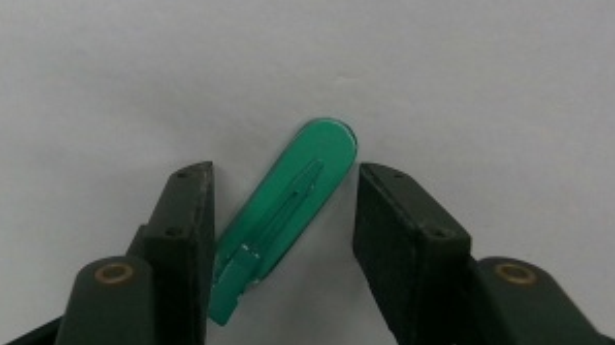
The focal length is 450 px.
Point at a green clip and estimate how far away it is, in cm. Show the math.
Pixel: (283, 217)
Opposite edges: (249, 200), (298, 237)
Size in the image = sqrt((298 - 249)**2 + (237 - 200)**2) = 61 px
Actual size ~ 1.5 cm
Distance = focal length * actual size / size in the image = 450 * 1.5 / 61 = 11.1 cm
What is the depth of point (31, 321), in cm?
11.4
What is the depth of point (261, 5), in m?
0.103
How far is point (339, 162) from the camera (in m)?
0.105
